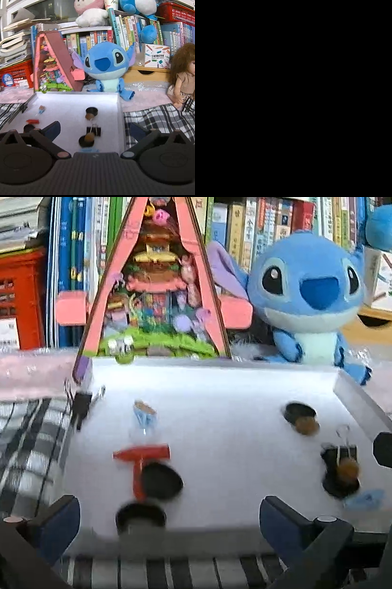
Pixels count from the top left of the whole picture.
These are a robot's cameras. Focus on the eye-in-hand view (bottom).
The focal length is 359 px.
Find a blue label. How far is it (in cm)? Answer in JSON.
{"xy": [144, 415], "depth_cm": 33.4}
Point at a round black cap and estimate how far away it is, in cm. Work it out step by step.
Location: (140, 516)
Edge pixels: (115, 520), (164, 512)
Apparent size = √((164 − 115)² + (520 − 512)²) = 50 px
Physical size ≈ 3.4 cm
Distance = focal length × physical size ÷ apparent size = 359 × 3.4 ÷ 50 = 24.4 cm
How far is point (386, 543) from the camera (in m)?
0.07
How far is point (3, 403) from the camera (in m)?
0.35
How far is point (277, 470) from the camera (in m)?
0.29
